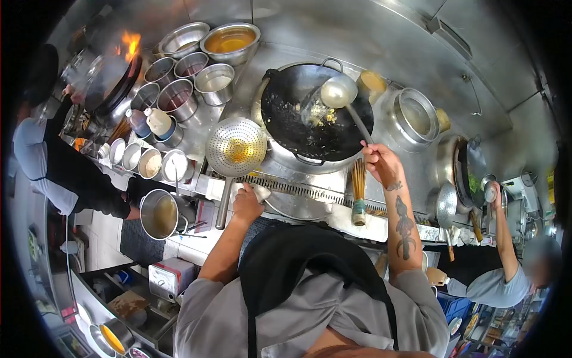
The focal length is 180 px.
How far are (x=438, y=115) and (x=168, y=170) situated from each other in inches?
57.94

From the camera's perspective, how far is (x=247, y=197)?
0.57 meters

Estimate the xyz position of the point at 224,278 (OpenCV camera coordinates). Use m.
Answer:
(-0.152, 0.230, 0.379)

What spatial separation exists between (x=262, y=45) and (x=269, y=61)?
0.404 feet

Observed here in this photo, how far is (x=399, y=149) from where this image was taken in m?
0.86

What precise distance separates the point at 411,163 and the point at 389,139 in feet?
0.61

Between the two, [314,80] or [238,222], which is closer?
[238,222]

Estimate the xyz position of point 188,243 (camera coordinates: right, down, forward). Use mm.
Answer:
(-845, 514, 1324)

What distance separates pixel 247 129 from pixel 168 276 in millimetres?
1076

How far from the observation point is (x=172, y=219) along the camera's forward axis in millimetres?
901

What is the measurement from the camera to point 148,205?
2.612 feet

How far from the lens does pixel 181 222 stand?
2.664 ft

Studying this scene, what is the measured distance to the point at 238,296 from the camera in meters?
0.24

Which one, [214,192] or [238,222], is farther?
[214,192]

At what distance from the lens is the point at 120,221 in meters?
1.21

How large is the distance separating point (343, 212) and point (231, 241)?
1.414 ft

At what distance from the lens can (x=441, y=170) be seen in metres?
0.86

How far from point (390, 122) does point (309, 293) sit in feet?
3.03

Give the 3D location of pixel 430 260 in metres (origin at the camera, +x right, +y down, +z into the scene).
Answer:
(0.806, 0.442, 0.724)

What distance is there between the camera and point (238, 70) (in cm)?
73.7

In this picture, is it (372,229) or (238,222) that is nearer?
(238,222)
